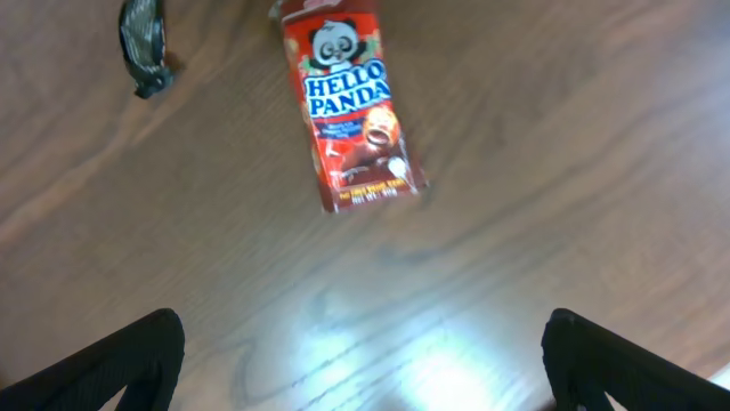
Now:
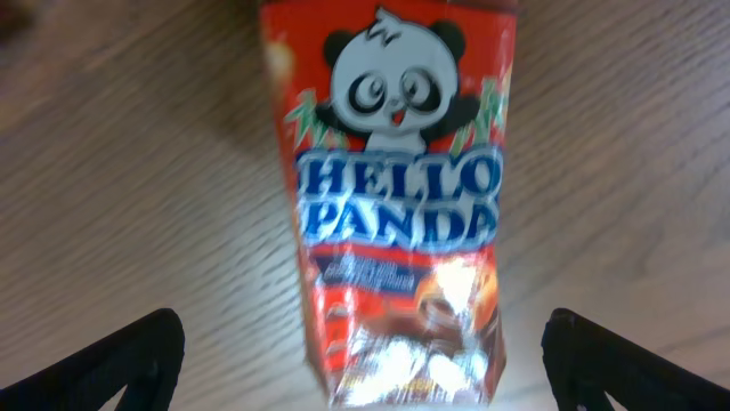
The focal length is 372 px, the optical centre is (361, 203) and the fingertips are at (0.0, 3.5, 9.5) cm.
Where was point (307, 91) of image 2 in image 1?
[304, 55]
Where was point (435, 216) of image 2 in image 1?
[361, 91]
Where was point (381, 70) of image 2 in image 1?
[330, 40]
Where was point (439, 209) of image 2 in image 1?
[362, 88]
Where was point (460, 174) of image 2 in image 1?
[366, 71]
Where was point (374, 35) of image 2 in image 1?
[324, 28]
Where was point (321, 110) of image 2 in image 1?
[311, 61]
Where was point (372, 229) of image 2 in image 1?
[339, 107]
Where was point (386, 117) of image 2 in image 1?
[335, 57]
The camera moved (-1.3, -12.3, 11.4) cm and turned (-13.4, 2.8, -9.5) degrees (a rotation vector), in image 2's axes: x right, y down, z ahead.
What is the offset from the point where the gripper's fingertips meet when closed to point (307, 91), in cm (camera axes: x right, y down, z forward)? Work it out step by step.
Same point in image 1: (304, 55)
Lens distortion: small
Without the rotation = (304, 55) rotated by (13.4, -2.8, 9.5) degrees = (313, -70)
Parallax in y = -70 − 91 = -161 px
Pixels from centre = -70 − 203 = -273 px
Depth = (focal length × move down − pixels from centre × move ahead) ÷ parallax = (372 × (-12.3) − (-273) × 11.4) ÷ (-161) = (-4575.6 − (-3112.2)) ÷ (-161) = -1463.4 ÷ (-161) = 9.1 cm
Right of the camera = (x − centre x) × depth ÷ focal length = (307 − 361) × 9.1 ÷ 372 = -1.3 cm
Down from the camera = (y − centre y) × depth ÷ focal length = (91 − 203) × 9.1 ÷ 372 = -2.7 cm
From the fingertips = (right, down, depth) − fingertips = (-1.3, -2.7, 9.1) − (0.0, 3.5, 9.5) = (-1.3, -6.2, -0.4) cm
Would closing now pinch that exact spot? no
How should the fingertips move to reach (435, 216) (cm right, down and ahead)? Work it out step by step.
Same point in image 1: (361, 91)
Lens distortion: small
Without the rotation = (361, 91) rotated by (13.4, -2.8, 9.5) degrees = (370, -13)
Parallax in y = -13 − 216 = -229 px
Pixels from centre = -13 − 203 = -216 px
Depth = (focal length × move down − pixels from centre × move ahead) ÷ parallax = (372 × (-12.3) − (-216) × 11.4) ÷ (-229) = (-4575.6 − (-2462.4)) ÷ (-229) = -2113.2 ÷ (-229) = 9.2 cm
Right of the camera = (x − centre x) × depth ÷ focal length = (435 − 361) × 9.2 ÷ 372 = 1.8 cm
Down from the camera = (y − centre y) × depth ÷ focal length = (216 − 203) × 9.2 ÷ 372 = 0.3 cm
From the fingertips = (right, down, depth) − fingertips = (1.8, 0.3, 9.2) − (0.0, 3.5, 9.5) = (1.8, -3.2, -0.3) cm
Would closing now pinch that exact spot? no
